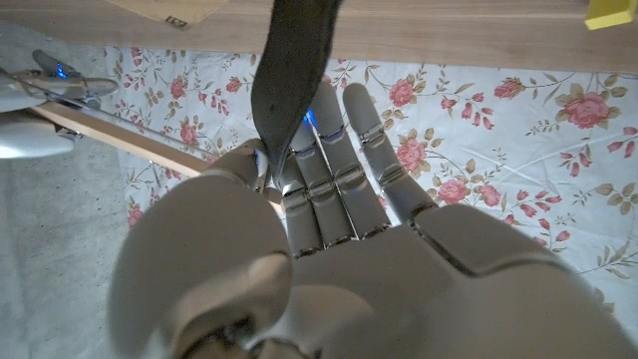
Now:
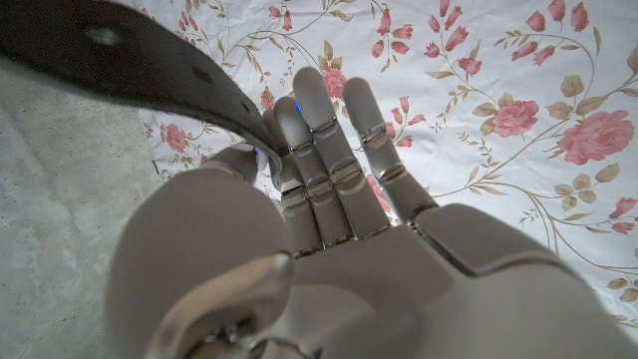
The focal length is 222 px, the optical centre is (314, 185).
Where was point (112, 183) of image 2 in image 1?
[82, 315]
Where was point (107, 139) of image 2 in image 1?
[93, 270]
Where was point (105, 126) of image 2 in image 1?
[95, 258]
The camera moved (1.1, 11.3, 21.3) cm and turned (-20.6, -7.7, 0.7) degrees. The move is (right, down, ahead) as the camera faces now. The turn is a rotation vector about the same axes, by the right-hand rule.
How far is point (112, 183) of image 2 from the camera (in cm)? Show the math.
In image 1: (82, 315)
Lens distortion: small, but non-square pixels can throw off triangulation
Depth by eye ≈ 77.9 cm
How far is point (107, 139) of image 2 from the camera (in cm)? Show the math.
In image 1: (93, 270)
Lens distortion: small, but non-square pixels can throw off triangulation
Depth by eye ≈ 73.3 cm
